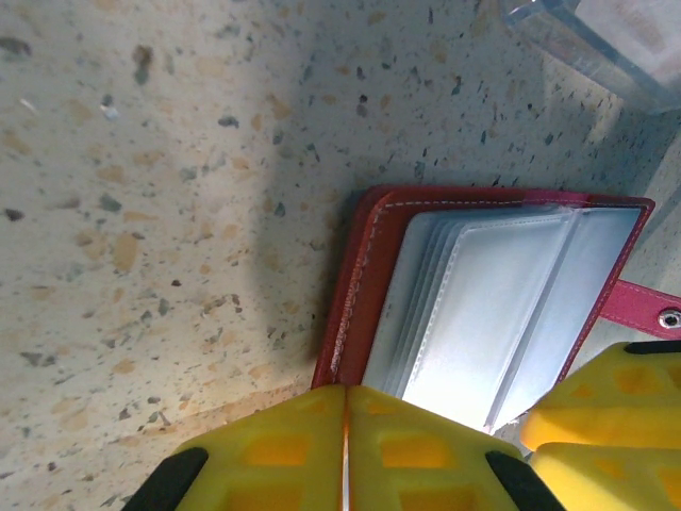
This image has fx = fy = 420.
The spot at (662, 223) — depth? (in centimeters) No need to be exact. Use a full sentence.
From the viewpoint of this photo, the spot at (662, 223) is 22 centimeters away.
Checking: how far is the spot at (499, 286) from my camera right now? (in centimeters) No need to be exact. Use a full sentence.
From the viewpoint of this photo, the spot at (499, 286) is 11 centimeters away.
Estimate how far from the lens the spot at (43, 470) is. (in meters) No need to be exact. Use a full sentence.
The estimated depth of the spot at (43, 470) from the camera is 0.06 meters.
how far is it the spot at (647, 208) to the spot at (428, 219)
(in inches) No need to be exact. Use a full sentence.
The spot at (428, 219) lies at a distance from the spot at (647, 208) of about 5 inches.
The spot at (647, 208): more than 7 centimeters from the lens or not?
Yes.
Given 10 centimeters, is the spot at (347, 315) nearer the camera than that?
Yes.
